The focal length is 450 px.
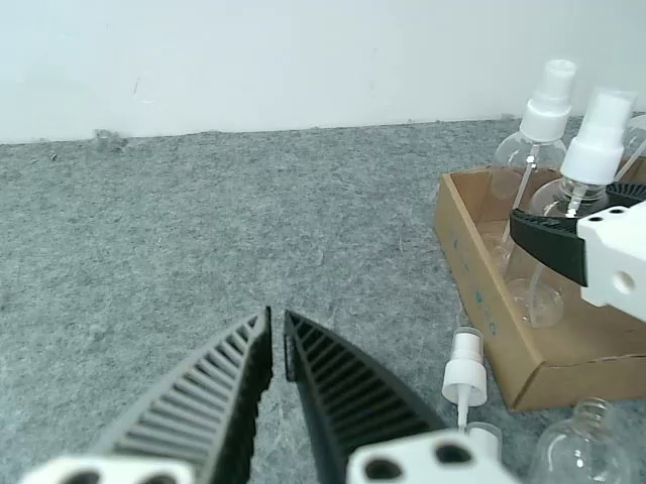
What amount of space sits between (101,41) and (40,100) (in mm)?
111

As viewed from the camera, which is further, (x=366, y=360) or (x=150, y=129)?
(x=150, y=129)

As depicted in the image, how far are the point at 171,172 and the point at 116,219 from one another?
0.08 m

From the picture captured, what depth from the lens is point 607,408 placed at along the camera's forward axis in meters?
0.27

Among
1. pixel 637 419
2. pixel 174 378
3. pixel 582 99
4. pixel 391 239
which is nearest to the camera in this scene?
pixel 174 378

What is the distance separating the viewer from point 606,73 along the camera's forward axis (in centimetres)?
51.5

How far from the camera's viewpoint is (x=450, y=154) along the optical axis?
0.48 m

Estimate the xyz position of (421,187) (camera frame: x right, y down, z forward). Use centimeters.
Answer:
(9.6, -5.7, 44.1)

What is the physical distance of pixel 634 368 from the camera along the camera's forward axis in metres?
0.25

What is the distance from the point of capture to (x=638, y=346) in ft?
1.02

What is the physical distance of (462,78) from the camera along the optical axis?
521 millimetres

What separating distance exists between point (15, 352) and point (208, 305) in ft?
0.45

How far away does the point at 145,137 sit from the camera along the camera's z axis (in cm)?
51.0

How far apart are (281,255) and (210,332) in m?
0.09

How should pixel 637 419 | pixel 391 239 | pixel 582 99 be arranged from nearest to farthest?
1. pixel 637 419
2. pixel 391 239
3. pixel 582 99

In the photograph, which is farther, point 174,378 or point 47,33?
point 47,33

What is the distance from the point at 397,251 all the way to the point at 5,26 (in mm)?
464

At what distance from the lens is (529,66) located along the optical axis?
0.51m

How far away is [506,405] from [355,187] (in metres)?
0.23

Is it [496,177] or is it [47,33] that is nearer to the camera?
[496,177]

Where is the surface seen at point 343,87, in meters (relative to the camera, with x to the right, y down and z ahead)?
(0.025, -0.183, 0.527)

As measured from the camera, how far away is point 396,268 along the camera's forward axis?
14.64 inches

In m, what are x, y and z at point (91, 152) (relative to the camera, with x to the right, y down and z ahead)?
(-0.248, -0.100, 0.492)
